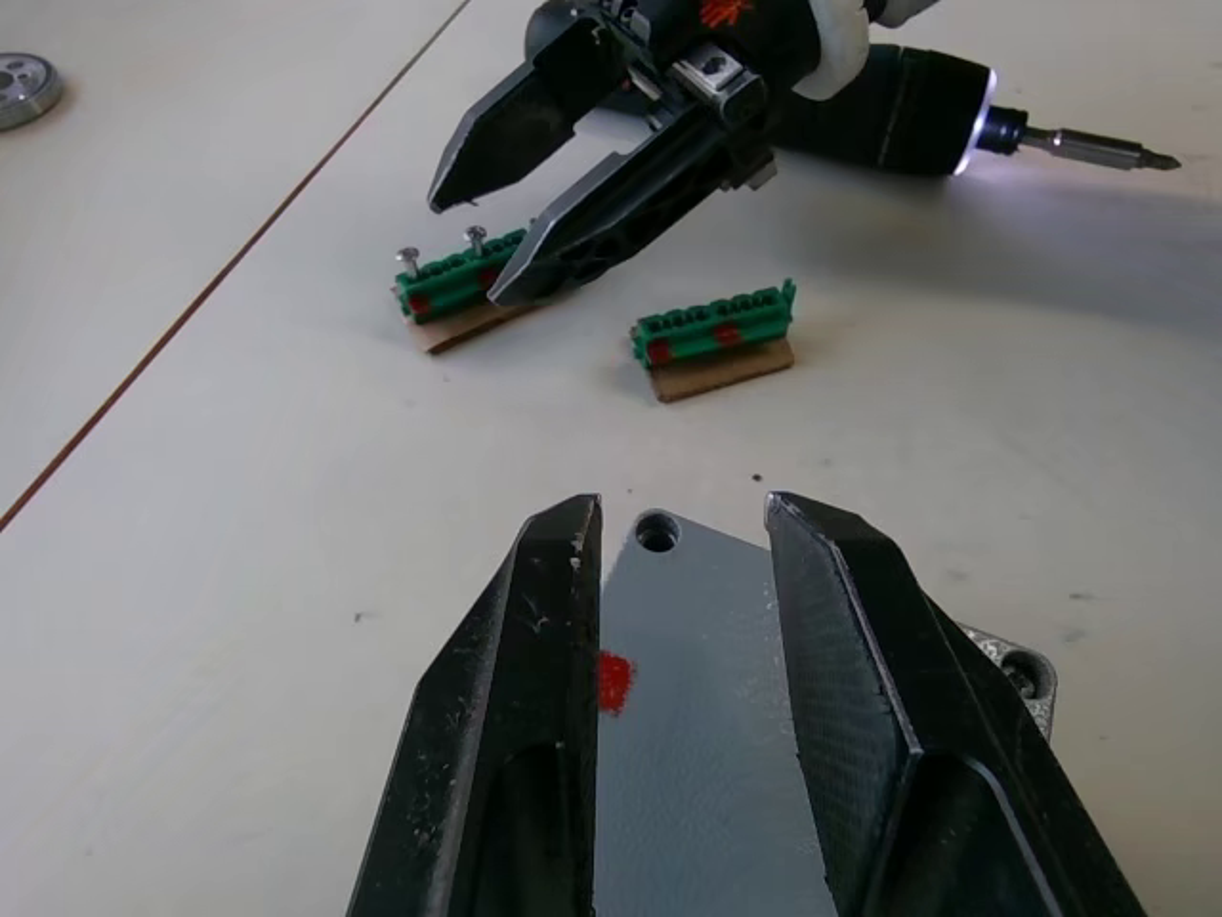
A grasp on the green screw strip at (x=718, y=325) requires a jaw opening of about 0.6 inches.
The z-distance from the camera to the green screw strip at (x=718, y=325) is 8.5 inches.
The physical length of the green screw strip at (x=718, y=325) comes to roughly 1.9 inches.
